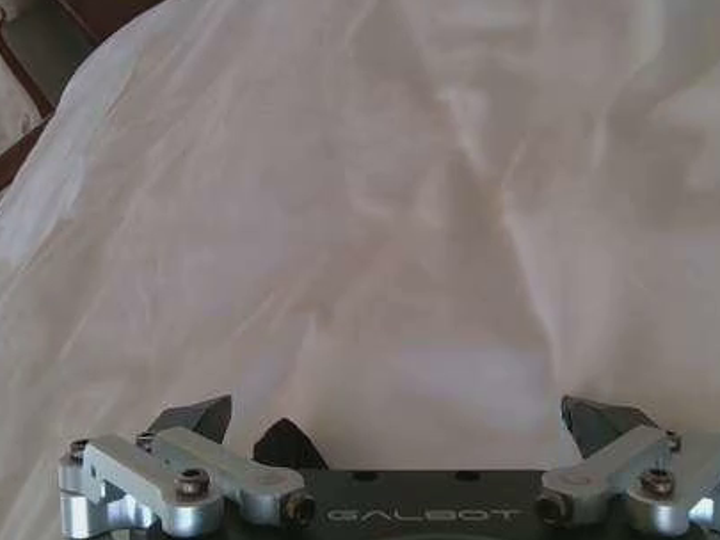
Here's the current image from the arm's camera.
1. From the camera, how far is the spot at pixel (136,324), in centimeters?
42.9 centimeters
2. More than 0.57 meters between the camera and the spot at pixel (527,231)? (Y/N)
N
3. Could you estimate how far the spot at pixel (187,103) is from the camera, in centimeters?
70.5 centimeters
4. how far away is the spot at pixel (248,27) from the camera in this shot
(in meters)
0.769 meters
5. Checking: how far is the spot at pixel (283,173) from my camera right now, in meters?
0.455 meters
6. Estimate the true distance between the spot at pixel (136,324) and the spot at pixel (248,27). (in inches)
18.0 inches
